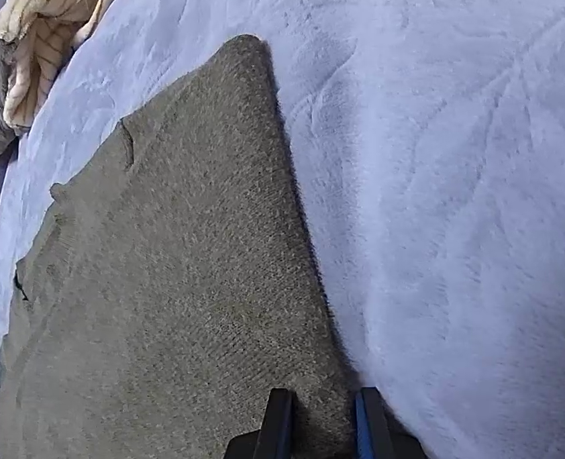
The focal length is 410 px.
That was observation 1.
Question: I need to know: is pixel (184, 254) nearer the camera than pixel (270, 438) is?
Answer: No

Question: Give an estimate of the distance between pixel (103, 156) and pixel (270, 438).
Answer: Just about 0.200 m.

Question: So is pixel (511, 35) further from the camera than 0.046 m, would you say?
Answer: Yes

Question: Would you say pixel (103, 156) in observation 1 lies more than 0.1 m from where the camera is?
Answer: Yes

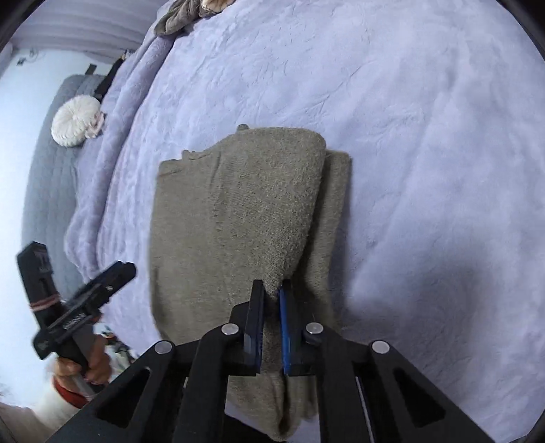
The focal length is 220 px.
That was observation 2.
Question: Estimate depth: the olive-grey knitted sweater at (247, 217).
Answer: I'd estimate 0.146 m.

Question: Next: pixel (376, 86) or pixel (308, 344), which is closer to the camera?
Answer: The nearer one is pixel (308, 344).

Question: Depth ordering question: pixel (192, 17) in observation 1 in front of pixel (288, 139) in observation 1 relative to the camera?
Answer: No

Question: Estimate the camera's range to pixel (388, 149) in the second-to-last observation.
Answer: Depth: 0.095 m.

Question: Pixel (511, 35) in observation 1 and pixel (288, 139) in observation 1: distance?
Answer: Close to 0.073 m.

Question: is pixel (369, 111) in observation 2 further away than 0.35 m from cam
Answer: No

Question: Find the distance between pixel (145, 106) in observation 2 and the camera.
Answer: Roughly 0.430 m from the viewpoint.

